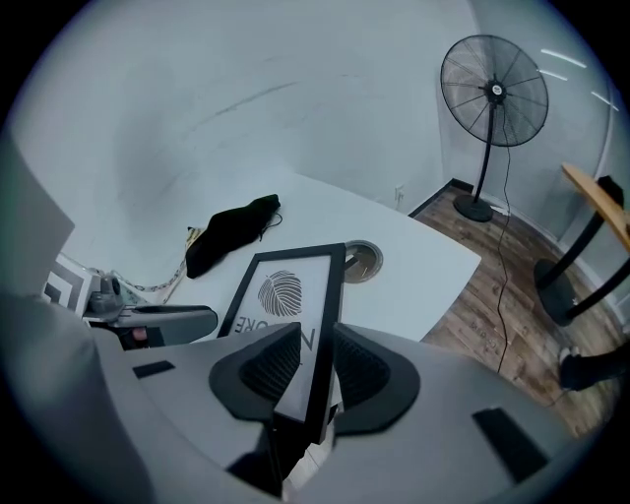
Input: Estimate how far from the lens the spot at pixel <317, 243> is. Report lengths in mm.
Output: 238mm
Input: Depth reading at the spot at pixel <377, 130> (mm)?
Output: 587mm
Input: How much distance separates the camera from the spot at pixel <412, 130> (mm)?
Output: 665mm
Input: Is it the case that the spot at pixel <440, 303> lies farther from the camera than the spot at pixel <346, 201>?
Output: nope
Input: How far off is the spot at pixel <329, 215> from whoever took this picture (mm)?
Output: 277mm
